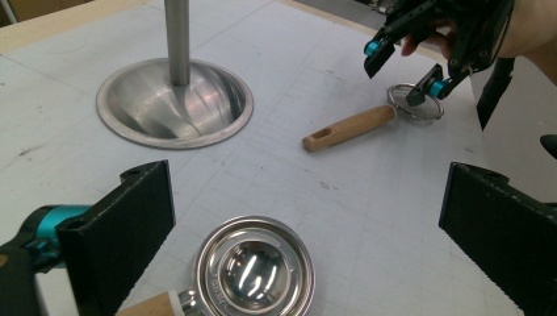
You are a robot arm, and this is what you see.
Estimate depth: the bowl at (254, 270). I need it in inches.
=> 6.6
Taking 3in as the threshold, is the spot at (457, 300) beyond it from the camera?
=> Yes.
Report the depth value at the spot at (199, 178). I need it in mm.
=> 225
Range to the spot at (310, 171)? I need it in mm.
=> 255
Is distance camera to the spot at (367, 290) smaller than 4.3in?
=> No.
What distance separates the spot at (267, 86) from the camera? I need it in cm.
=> 33.6
